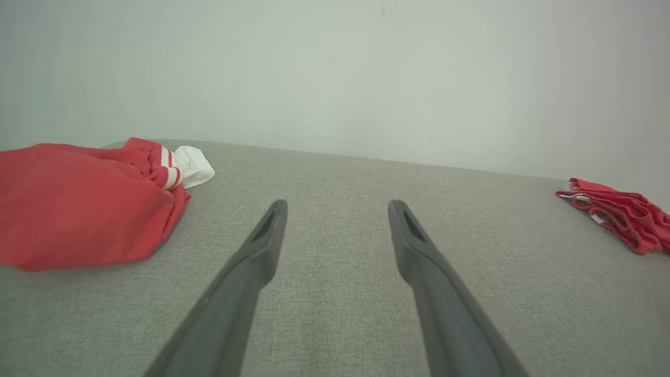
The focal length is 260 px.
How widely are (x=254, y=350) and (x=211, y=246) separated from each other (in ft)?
0.326

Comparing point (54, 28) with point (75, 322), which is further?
point (54, 28)

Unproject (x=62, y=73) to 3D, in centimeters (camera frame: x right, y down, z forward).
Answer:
(-54.2, -21.2, 48.0)

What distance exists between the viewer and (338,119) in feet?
1.888

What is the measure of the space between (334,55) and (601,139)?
2.466 ft

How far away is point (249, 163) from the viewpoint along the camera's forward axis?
0.367 meters

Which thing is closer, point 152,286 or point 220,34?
point 152,286

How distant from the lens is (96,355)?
15.2 cm

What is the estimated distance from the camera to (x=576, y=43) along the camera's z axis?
529mm

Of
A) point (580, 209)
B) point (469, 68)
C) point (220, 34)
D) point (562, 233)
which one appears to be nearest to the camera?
point (562, 233)

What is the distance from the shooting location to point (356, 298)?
0.679ft

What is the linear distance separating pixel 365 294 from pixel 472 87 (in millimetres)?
542

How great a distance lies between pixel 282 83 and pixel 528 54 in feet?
1.747

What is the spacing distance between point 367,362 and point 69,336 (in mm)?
200

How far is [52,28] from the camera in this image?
1.443ft

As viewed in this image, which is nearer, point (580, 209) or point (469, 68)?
point (580, 209)

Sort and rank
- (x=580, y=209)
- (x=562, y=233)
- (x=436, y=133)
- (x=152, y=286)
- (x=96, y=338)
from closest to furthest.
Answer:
(x=96, y=338) < (x=152, y=286) < (x=562, y=233) < (x=580, y=209) < (x=436, y=133)

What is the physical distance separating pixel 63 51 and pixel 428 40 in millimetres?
715

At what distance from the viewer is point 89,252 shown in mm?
176

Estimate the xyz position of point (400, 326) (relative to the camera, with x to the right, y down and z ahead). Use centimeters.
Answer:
(5.1, 11.3, 19.4)

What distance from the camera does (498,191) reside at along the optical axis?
411 millimetres

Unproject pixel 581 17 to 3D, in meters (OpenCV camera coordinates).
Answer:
(0.524, -0.341, 0.504)

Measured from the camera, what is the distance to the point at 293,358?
168 mm
